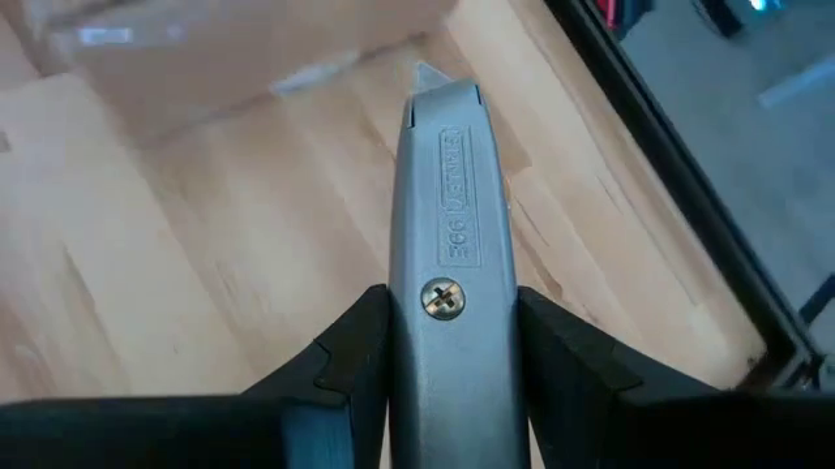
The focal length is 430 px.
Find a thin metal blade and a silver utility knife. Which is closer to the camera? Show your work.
Thin metal blade: pixel (431, 78), depth ~ 13.0 cm
Silver utility knife: pixel (459, 421), depth ~ 8.0 cm
Comparison: 8.0 < 13.0
Closer: silver utility knife
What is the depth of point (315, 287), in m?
0.233
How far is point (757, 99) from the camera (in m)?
1.854
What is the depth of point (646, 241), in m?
0.316
